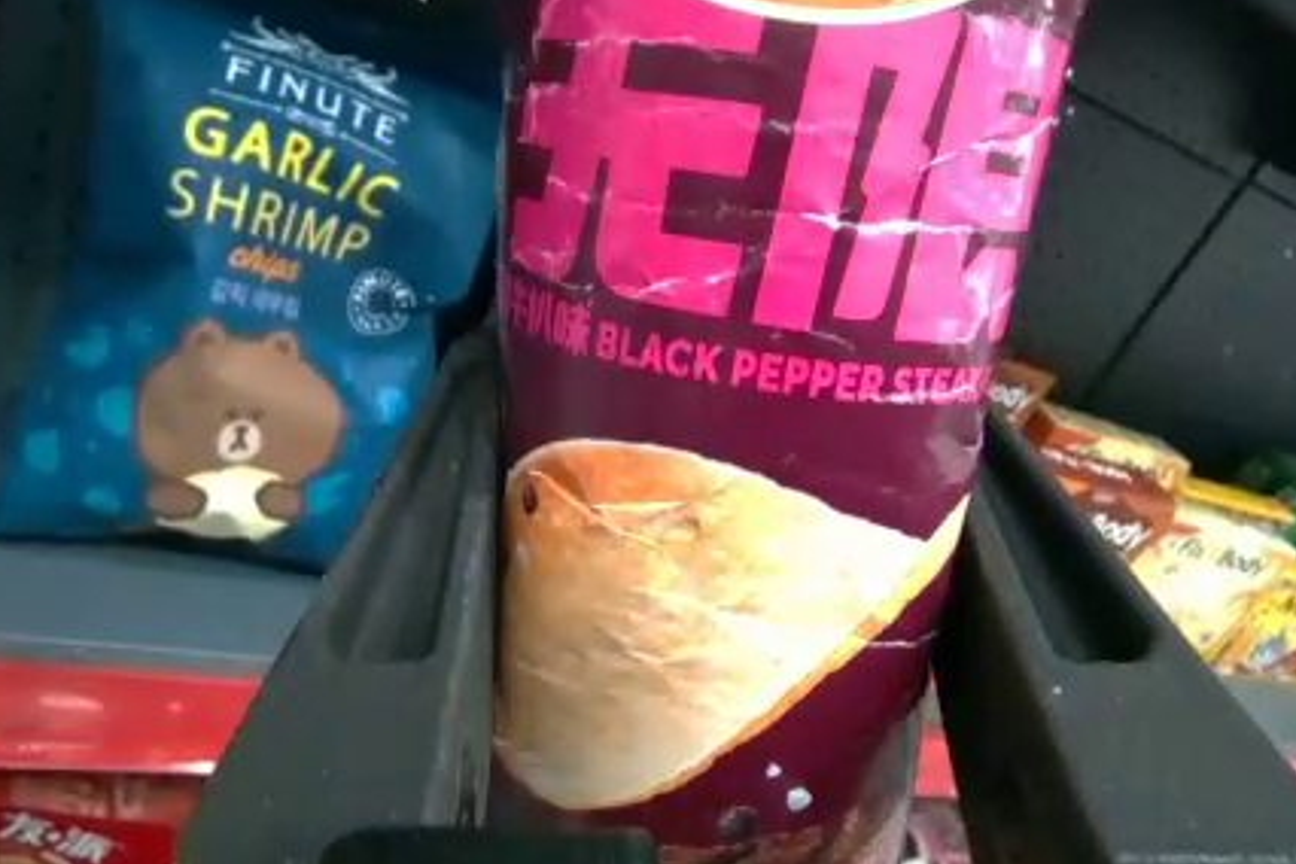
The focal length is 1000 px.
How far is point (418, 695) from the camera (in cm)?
7.8
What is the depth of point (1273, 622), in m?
0.72
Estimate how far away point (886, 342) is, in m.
0.08
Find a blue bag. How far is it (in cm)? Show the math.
Position in the image: (229, 272)
Opposite edges: (179, 534), (299, 6)
Size in the image = √((299 − 179)² + (534 − 6)²) = 541 px
True size ≈ 21.9 cm
Distance from the camera = focal length × true size / size in the image = 1000 × 21.9 / 541 = 40.5 cm
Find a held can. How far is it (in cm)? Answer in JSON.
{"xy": [777, 181], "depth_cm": 7.8}
